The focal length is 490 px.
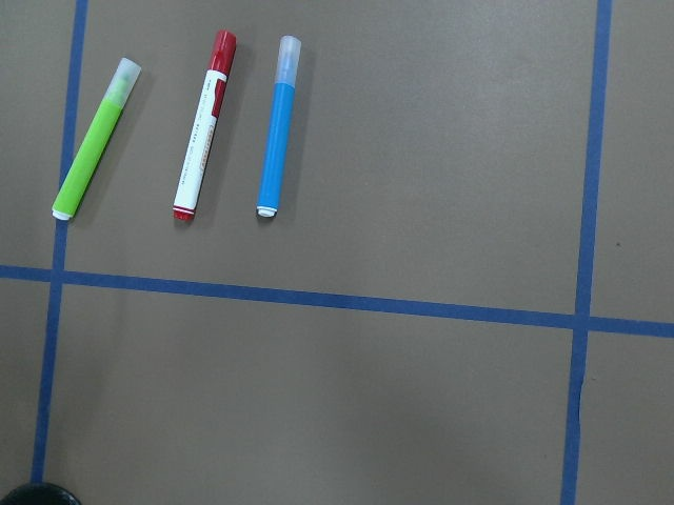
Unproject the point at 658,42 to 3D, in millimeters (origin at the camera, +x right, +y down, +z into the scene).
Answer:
(229, -148, 344)

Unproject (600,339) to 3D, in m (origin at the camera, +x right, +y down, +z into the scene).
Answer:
(0.184, 0.062, 0.339)

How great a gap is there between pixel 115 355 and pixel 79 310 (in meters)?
0.045

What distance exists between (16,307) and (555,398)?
16.24 inches

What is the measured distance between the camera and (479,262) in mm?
349

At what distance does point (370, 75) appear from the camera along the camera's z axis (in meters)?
0.363

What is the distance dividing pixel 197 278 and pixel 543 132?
27.7 cm

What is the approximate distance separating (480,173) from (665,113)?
0.134 meters

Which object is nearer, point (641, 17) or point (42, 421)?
point (641, 17)

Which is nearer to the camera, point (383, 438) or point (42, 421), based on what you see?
point (383, 438)

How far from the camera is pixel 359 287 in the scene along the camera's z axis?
35.7 centimetres

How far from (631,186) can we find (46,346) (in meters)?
0.451

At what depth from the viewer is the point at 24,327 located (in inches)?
14.98

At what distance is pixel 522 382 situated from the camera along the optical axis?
343 mm

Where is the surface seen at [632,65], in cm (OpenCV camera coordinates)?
(21.0, -13.2, 34.5)

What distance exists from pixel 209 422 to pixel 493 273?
237 millimetres

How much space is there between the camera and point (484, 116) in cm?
35.3

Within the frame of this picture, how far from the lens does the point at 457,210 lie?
352 millimetres

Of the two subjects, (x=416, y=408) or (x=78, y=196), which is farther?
(x=78, y=196)

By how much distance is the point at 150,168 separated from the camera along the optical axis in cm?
37.7

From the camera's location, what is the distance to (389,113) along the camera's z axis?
360mm
